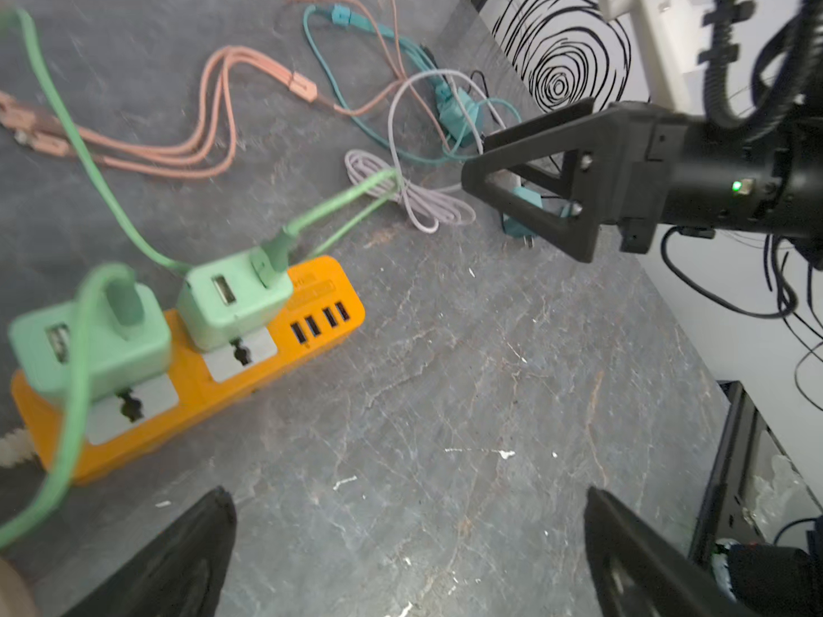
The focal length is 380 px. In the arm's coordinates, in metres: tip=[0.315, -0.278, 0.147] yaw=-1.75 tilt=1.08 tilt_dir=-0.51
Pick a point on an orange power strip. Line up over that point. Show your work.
Orange power strip: at (318, 293)
Going straight down, the gripper lands at: (266, 517)
Error right in the image ~ 0.003 m
Error up in the image ~ 0.111 m
Image right, in the arm's axes = (cos(yaw), sin(yaw)) = (cos(-1.75), sin(-1.75)) = (-0.178, -0.984)
Image up, in the arm's axes = (-sin(yaw), cos(yaw)) = (0.984, -0.178)
Move = error right * image right + error up * image up = 0.003 * (-0.178, -0.984) + 0.111 * (0.984, -0.178) = (0.109, -0.023) m
New position = tip + move = (0.315, -0.278) + (0.109, -0.023) = (0.424, -0.301) m
Distance to move = sqrt(0.109**2 + (-0.023)**2) = 0.111 m
Already lined up (within 0.02 m)? 0.111 >= 0.02, so no
